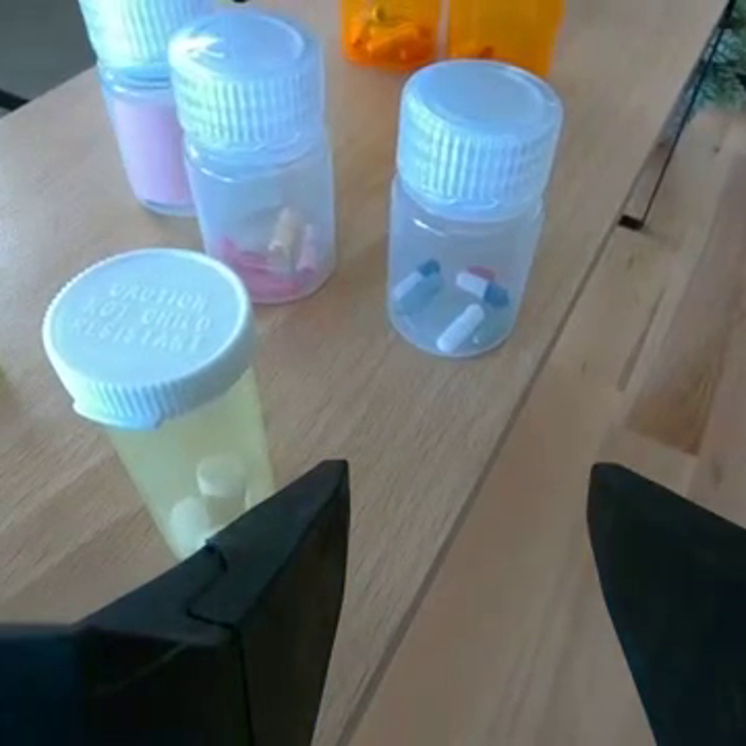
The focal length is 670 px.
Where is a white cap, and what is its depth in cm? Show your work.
Position in the image: (148, 322)
Endpoints: (61, 378), (242, 287)
Size in pixels = √((242 - 61)² + (378 - 287)²) = 203 px
True size ≈ 2.6 cm
Distance = focal length · true size / size in pixels = 670 · 2.6 / 203 = 8.6 cm
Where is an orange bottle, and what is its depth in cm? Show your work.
Position in the image: (502, 32)
Endpoints: (448, 38), (554, 38)
Size in pixels = 554 - 448 = 106 px
True size ≈ 3.9 cm
Distance = focal length · true size / size in pixels = 670 · 3.9 / 106 = 24.7 cm
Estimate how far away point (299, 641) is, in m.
0.074
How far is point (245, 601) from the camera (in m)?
0.062
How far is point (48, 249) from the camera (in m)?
0.183
